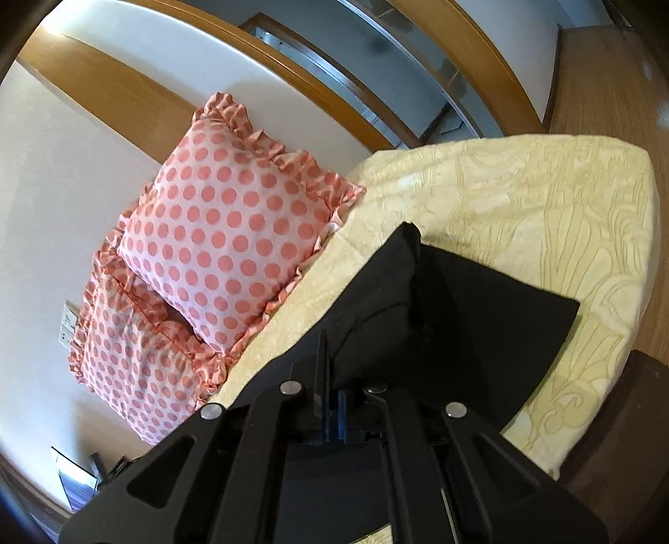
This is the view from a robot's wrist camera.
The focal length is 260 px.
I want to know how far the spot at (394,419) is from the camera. Roughly 63 millimetres from the viewpoint.
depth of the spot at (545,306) About 109 millimetres from the camera.
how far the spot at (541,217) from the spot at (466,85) approx 1526 millimetres
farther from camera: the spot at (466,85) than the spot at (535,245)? yes
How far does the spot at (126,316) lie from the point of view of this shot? 479 millimetres.
